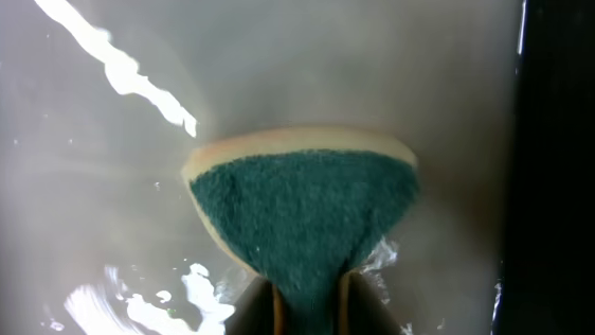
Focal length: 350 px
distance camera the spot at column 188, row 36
about 98 mm
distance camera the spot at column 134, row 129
about 104 mm
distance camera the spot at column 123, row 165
about 106 mm
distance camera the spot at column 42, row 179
about 107 mm
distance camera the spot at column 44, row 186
about 107 mm
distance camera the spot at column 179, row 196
about 107 mm
